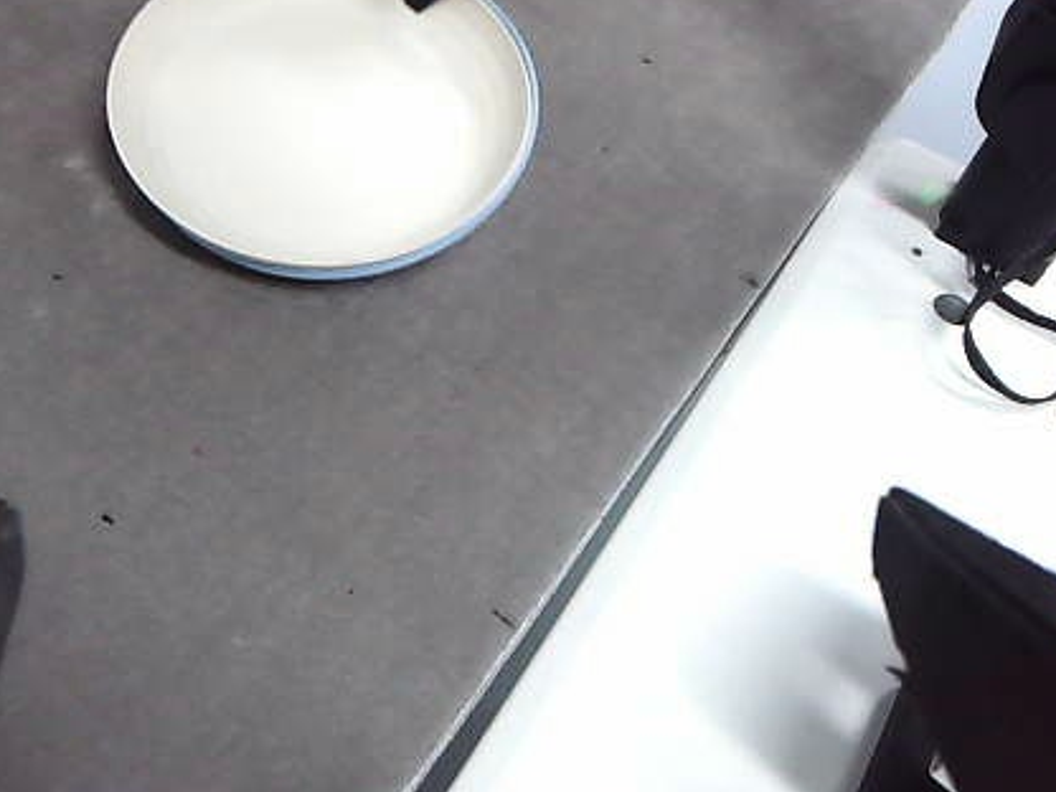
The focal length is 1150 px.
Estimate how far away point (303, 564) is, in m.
0.452
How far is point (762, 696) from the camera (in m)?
0.442
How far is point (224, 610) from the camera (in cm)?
43.6
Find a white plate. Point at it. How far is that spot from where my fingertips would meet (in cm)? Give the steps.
Where the fingertips would meet: at (462, 527), depth ≈ 12.3 cm
White plate: at (308, 97), depth ≈ 59.9 cm
Forward = object depth - fingertip depth = 59.9 - 12.3 = 47.6 cm
Right of the fingertips ≈ -7.6 cm
Down from the fingertips ≈ -10.9 cm
Straight-line distance = √(forward² + right² + down²) = √(47.6² + (-7.6)² + (-10.9)²) = 49.4 cm
